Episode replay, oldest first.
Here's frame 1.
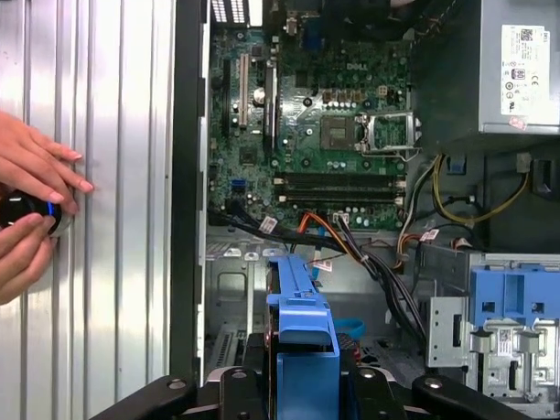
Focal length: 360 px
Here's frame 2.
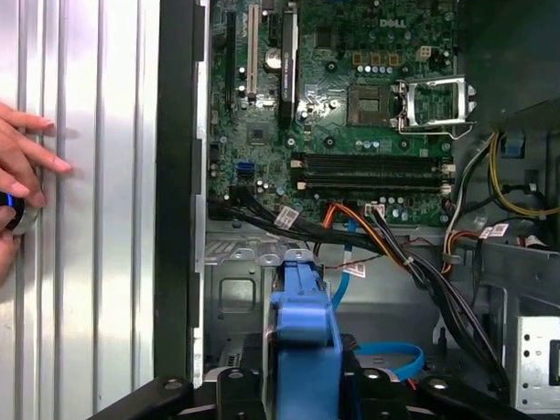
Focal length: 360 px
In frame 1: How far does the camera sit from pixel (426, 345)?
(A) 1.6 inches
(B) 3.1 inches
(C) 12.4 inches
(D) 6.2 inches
C
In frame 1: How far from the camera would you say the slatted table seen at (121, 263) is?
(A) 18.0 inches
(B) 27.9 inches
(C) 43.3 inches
A
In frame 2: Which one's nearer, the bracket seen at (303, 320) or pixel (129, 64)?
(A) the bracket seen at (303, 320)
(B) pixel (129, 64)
A
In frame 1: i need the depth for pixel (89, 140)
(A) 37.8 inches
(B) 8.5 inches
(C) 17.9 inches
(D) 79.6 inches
C
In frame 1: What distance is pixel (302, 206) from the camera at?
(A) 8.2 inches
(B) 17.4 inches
B
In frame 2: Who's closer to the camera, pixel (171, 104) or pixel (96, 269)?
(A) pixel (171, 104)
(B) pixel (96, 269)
A
